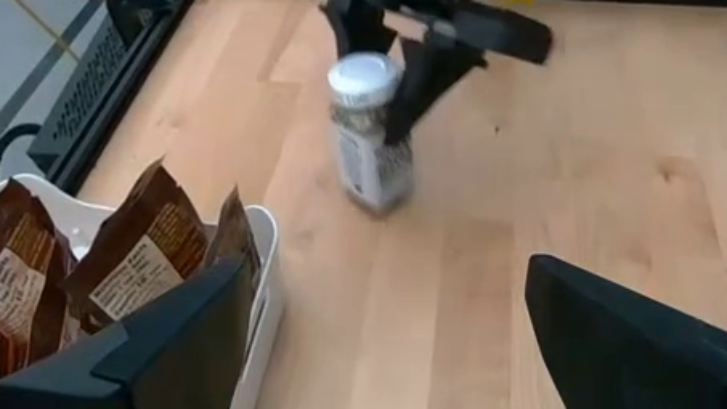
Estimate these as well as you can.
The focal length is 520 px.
If I'm looking through this camera, how far away is the surface at (393, 34)?
~369 millimetres

Report the depth value at the surface at (564, 334).
~92 millimetres

Camera-to-surface at (530, 66) range?
~481 millimetres

I need to know which is nearer the camera, the surface at (170, 242) or the surface at (276, 190).
The surface at (170, 242)

